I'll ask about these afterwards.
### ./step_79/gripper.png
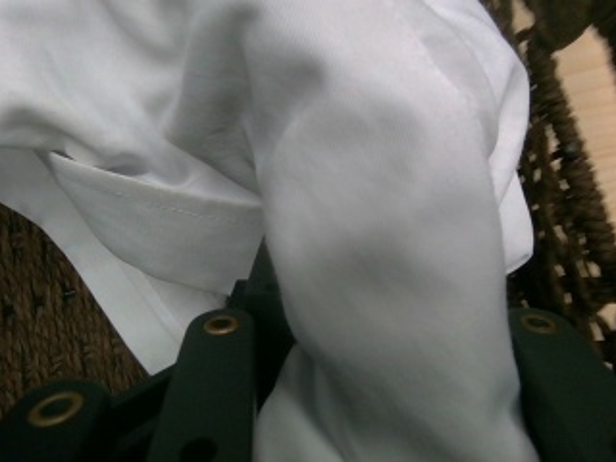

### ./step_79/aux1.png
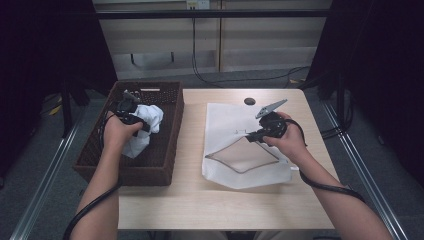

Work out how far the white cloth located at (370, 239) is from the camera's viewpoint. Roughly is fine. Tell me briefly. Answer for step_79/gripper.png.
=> The camera is 59 millimeters from the white cloth located at (370, 239).
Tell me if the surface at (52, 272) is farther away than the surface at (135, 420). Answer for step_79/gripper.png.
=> yes
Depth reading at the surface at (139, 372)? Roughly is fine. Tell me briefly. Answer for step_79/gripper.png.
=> The depth is 166 millimeters.
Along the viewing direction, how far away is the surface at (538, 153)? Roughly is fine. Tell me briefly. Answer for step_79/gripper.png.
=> About 159 millimeters from the camera.
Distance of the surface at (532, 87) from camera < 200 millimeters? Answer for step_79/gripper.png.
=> yes
